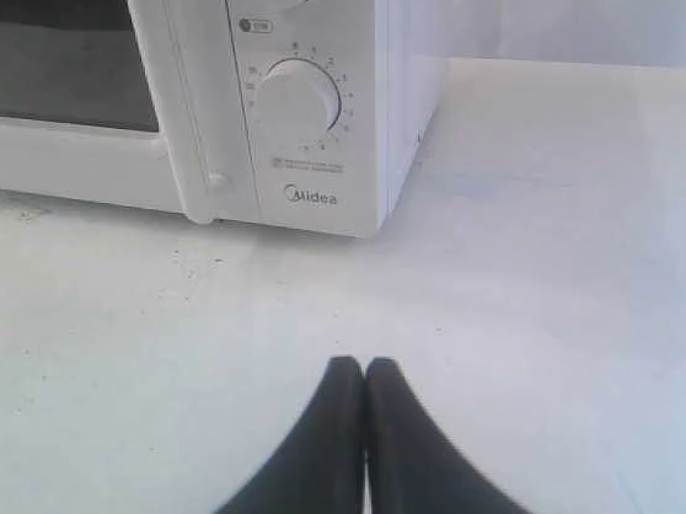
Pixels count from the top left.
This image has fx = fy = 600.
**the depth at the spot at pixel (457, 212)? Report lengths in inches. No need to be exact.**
About 17 inches.

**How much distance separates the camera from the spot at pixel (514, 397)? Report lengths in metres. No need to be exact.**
0.30 metres or so.

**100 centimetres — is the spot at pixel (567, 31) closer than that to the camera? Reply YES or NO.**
YES

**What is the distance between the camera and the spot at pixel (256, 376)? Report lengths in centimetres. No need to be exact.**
It's 32 centimetres away.

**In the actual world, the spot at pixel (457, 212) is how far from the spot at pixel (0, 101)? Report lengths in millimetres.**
Around 331 millimetres, point to point.

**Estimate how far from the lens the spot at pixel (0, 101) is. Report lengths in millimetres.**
The camera is 427 millimetres from the spot at pixel (0, 101).

